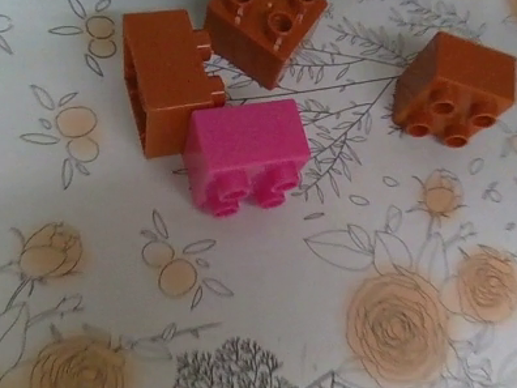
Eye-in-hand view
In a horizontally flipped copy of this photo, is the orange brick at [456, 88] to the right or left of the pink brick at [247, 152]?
Left.

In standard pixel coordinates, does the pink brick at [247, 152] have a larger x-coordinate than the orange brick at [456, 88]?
No.

